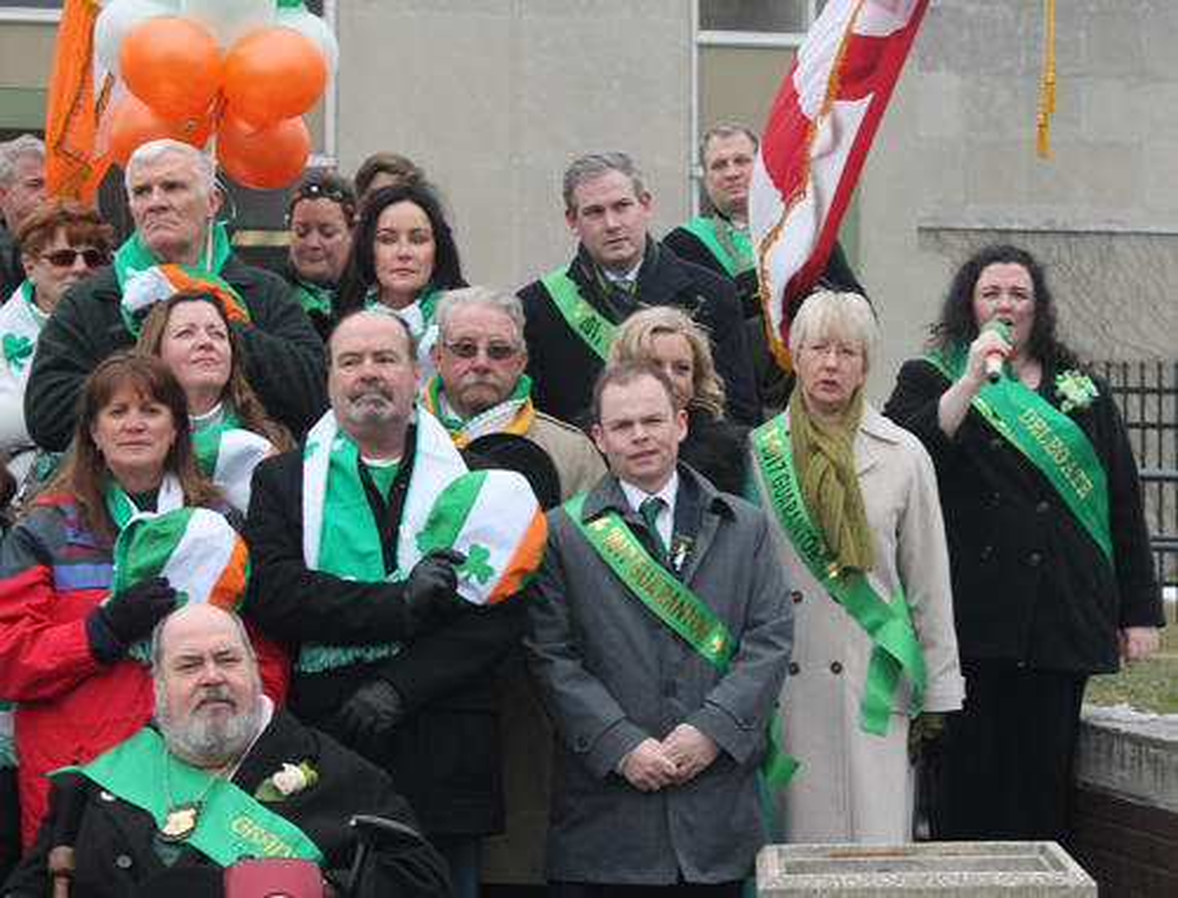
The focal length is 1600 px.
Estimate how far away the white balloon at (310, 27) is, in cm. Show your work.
Edge pixels: (276, 0), (339, 61)
Real span: about 32.8 cm
Apparent span = sqrt((339 - 276)^2 + (61 - 0)^2) = 88 px
Distance from the camera = focal length * real span / apparent span = 1600 * 32.8 / 88 = 596.4 cm
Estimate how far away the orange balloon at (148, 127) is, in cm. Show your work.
Edge pixels: (108, 131), (211, 131)
Real span: about 36.7 cm
Apparent span = 211 - 108 = 103 px
Distance from the camera = focal length * real span / apparent span = 1600 * 36.7 / 103 = 570.1 cm
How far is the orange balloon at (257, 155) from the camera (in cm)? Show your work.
Edge pixels: (216, 149), (309, 149)
Real span: about 34.5 cm
Apparent span = 309 - 216 = 93 px
Distance from the camera = focal length * real span / apparent span = 1600 * 34.5 / 93 = 593.5 cm
